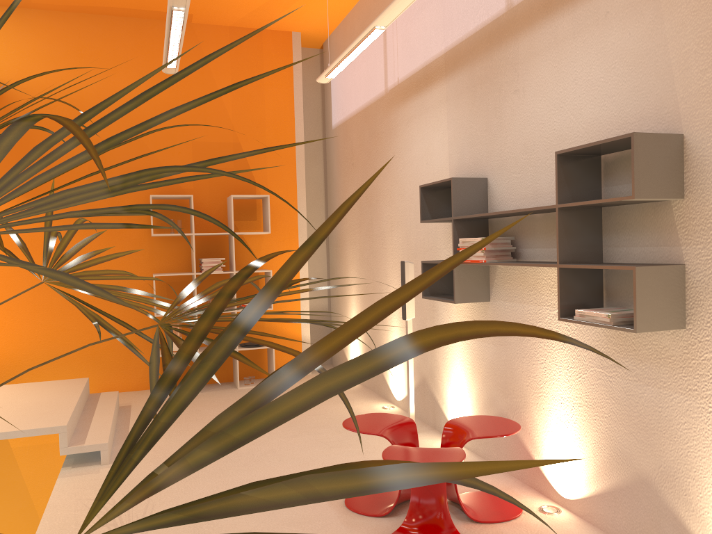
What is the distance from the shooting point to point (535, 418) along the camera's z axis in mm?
3523

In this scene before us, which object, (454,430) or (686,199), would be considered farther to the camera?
(454,430)

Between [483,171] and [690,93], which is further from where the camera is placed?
[483,171]

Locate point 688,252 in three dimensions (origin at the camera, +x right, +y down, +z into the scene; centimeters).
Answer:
(134, -6, 249)

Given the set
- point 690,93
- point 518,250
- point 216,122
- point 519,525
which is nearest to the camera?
point 690,93

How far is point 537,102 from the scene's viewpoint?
3394 millimetres

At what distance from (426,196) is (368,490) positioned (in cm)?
378

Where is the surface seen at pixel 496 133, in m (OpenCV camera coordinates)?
(0.86, -0.83, 3.80)

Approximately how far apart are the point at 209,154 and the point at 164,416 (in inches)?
243

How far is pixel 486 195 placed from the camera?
392 cm

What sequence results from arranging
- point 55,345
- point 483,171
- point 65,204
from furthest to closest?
point 55,345 > point 483,171 > point 65,204

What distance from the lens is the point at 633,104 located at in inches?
108

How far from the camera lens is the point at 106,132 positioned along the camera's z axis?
6272 millimetres

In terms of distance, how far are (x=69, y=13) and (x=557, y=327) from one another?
562cm

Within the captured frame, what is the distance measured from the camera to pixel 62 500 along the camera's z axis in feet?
11.8

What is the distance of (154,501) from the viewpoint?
354 centimetres

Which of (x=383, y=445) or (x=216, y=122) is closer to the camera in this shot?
(x=383, y=445)

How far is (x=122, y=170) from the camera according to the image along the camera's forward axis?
20.8ft

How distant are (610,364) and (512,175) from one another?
4.16 feet

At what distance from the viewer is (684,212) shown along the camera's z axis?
2.50 meters

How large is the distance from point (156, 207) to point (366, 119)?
4.96m

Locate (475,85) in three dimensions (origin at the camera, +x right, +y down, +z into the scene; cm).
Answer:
(78, -118, 401)

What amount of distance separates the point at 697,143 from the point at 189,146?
5.21m
